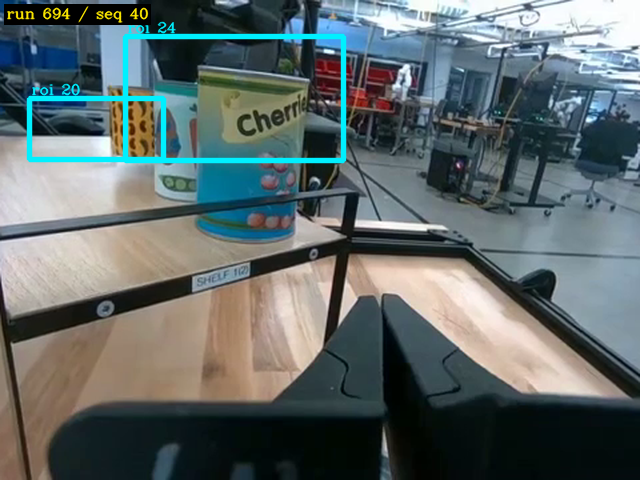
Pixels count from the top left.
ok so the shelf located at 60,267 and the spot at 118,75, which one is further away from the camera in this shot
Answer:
Probably the spot at 118,75.
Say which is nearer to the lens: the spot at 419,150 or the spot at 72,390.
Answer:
The spot at 72,390 is closer.
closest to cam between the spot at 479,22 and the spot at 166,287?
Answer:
Should be the spot at 166,287.
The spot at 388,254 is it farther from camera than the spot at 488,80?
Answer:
nope
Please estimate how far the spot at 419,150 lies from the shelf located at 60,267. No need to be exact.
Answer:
The distance is about 540 cm.
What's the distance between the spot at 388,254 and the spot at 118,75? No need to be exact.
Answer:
It's about 469 cm.
